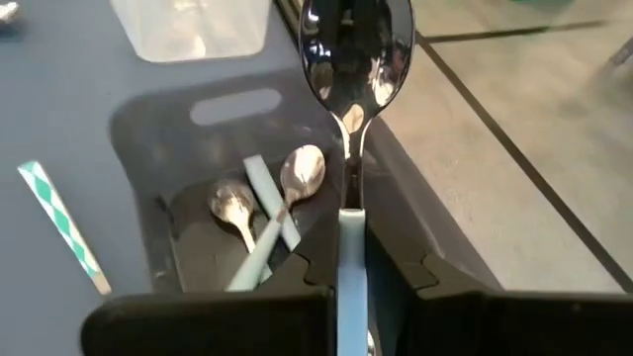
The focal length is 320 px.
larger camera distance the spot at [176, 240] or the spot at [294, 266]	the spot at [176, 240]
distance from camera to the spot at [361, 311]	10 centimeters
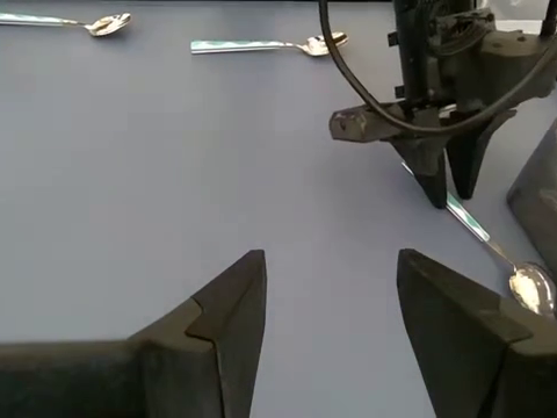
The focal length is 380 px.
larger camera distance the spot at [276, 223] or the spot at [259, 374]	the spot at [276, 223]
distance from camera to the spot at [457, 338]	7 centimeters
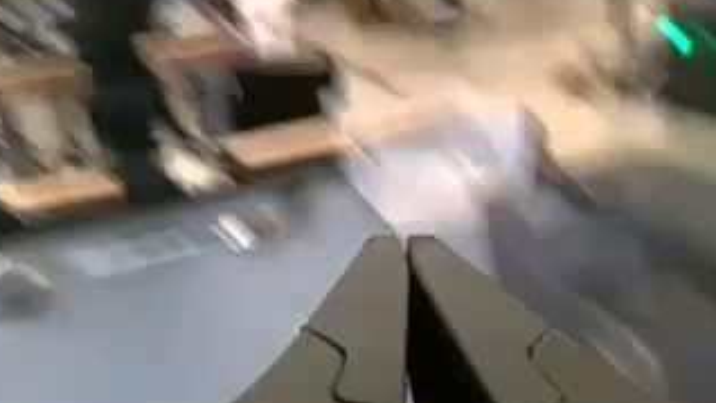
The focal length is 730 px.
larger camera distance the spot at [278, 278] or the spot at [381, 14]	the spot at [381, 14]
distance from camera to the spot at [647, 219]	51 centimeters
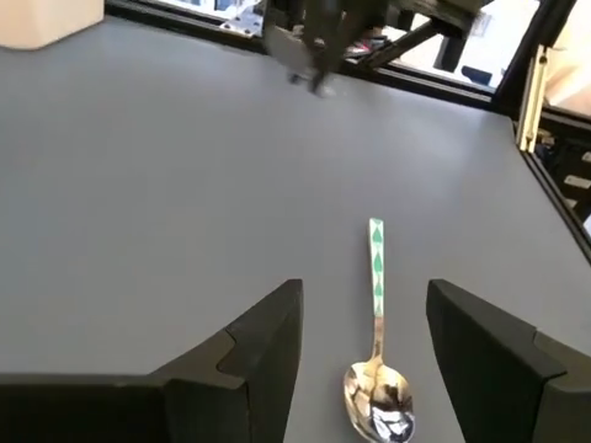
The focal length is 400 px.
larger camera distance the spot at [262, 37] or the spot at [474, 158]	the spot at [262, 37]
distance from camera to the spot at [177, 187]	31 centimeters
